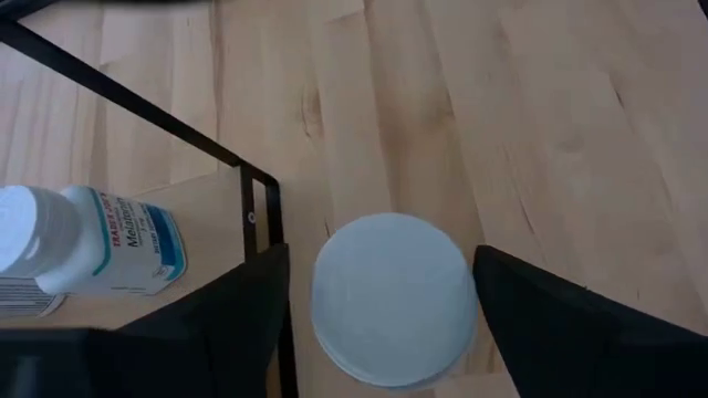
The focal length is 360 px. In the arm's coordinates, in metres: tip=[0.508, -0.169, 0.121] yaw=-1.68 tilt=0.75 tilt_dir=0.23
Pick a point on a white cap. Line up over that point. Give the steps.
White cap: pixel (386, 299)
Going straight down, the gripper lands at: (389, 264)
Offset right in the image ≈ -0.001 m
Offset up in the image ≈ -0.010 m
Image right, in the arm's axes = (cos(yaw), sin(yaw)) = (cos(-1.68), sin(-1.68)) = (-0.109, -0.994)
Image up, in the arm's axes = (-sin(yaw), cos(yaw)) = (0.994, -0.109)
Move = offset right * image right + offset up * image up = -0.001 * (-0.109, -0.994) + (-0.010) * (0.994, -0.109) = (-0.010, 0.002) m
New position = tip + move = (0.508, -0.169) + (-0.010, 0.002) = (0.498, -0.167) m
Length of the move = sqrt((-0.010)^2 + 0.002^2) = 0.010 m
Lined up already (within 0.02 m)? 0.010 < 0.02, so yes
